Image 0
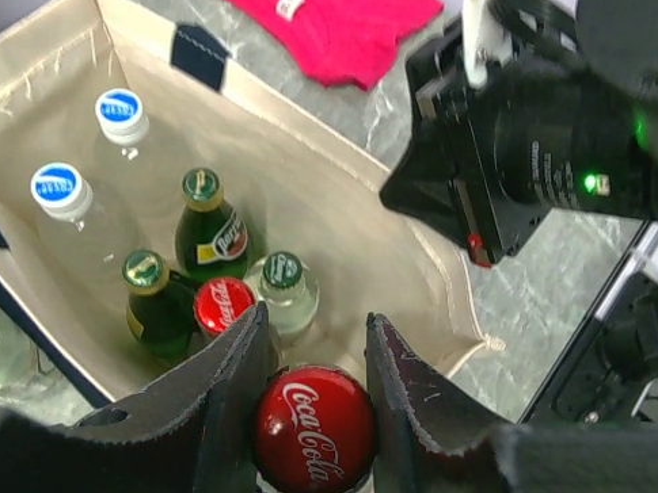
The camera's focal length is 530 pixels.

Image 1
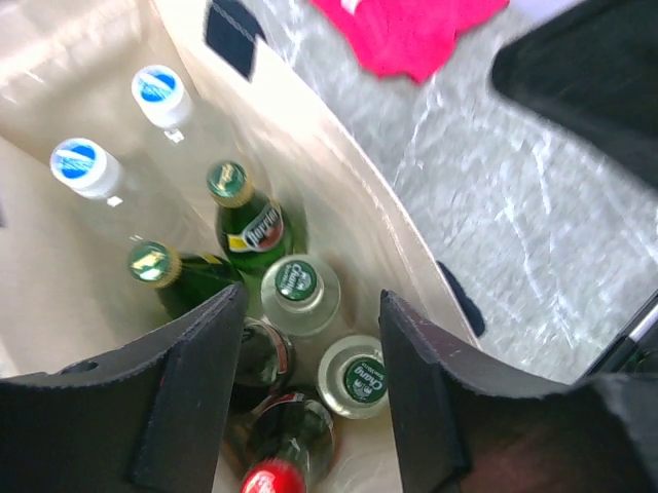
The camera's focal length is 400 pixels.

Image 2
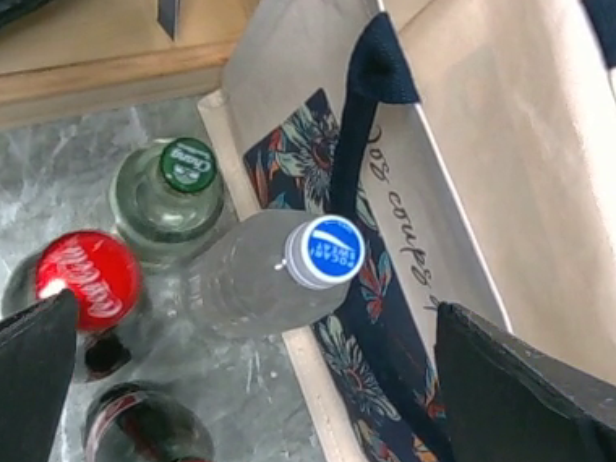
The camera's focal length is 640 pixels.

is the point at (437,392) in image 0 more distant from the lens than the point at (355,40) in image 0 nope
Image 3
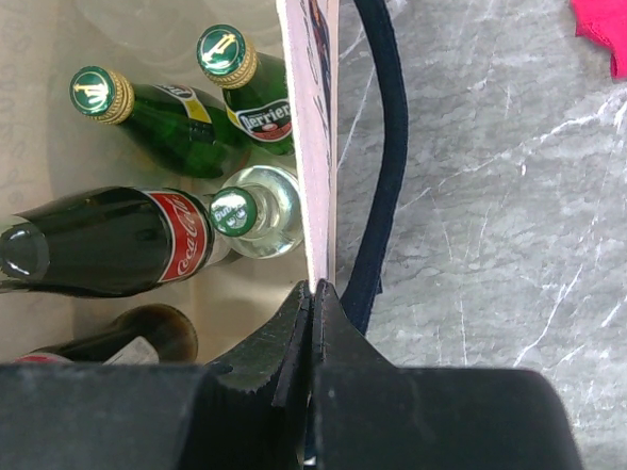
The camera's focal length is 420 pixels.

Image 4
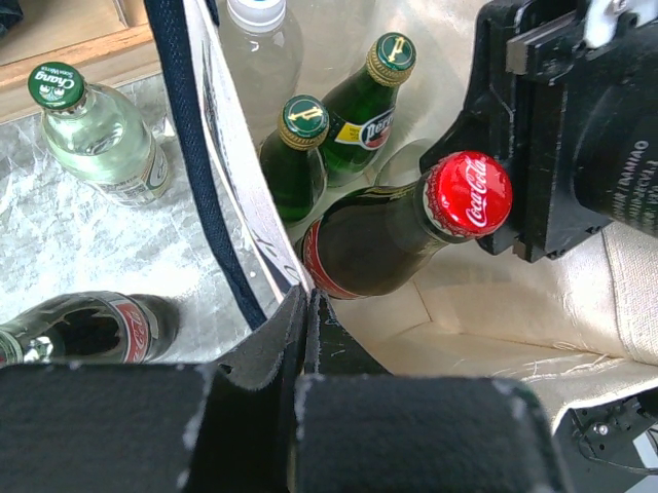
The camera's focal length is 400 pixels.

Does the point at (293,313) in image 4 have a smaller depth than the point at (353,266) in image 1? yep
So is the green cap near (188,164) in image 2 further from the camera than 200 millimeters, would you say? yep
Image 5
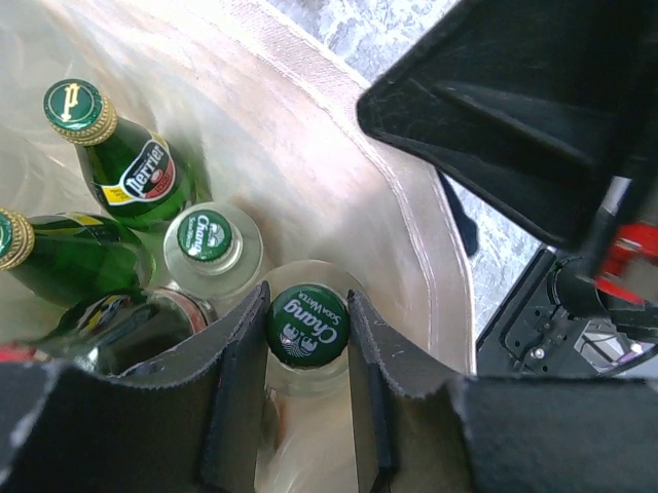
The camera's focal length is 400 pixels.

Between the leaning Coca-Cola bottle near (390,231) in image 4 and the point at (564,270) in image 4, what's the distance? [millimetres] ~128 millimeters
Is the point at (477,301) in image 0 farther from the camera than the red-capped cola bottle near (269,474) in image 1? yep
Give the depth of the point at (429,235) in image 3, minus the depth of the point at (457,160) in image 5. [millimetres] 261 millimeters
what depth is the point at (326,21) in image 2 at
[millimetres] ~309 millimeters
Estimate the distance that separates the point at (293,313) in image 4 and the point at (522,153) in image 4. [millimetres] ~104 millimeters
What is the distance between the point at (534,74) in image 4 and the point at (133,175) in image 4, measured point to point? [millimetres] ~268 millimeters
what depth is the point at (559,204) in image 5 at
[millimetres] ~97 millimeters
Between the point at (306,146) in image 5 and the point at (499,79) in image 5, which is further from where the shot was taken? the point at (306,146) in image 5
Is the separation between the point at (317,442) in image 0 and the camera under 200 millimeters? yep
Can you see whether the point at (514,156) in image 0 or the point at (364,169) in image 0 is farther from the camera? the point at (364,169) in image 0
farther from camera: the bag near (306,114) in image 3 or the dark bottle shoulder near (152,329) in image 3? the dark bottle shoulder
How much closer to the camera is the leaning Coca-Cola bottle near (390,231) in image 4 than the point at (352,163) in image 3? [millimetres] 220 millimeters
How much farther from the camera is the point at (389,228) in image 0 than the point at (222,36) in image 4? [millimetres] 109 millimeters
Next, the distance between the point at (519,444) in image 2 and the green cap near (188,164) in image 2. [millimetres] ~226 millimeters
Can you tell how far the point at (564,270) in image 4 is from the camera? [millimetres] ~228 millimeters
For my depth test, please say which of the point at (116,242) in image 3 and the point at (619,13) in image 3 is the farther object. the point at (619,13) in image 3
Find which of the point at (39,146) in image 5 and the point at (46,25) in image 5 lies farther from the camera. the point at (39,146) in image 5
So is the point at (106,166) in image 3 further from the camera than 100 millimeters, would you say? yep
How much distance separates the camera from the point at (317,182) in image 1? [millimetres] ~264 millimeters
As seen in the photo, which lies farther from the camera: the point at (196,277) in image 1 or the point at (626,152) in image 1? the point at (196,277) in image 1
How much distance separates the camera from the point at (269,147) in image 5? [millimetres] ~198 millimeters
